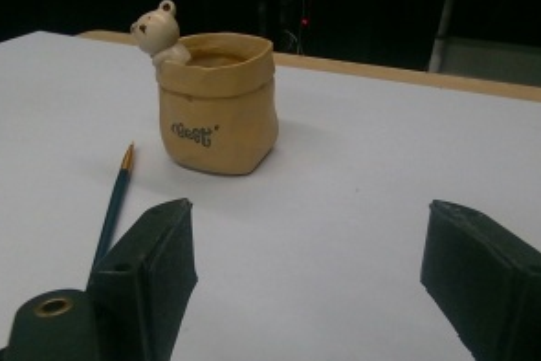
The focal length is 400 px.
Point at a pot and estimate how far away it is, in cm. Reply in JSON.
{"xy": [219, 105], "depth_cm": 24.5}
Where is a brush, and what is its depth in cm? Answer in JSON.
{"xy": [112, 207], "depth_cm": 25.2}
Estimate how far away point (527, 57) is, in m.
1.427
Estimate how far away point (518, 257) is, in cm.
7.3
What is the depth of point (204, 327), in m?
0.186
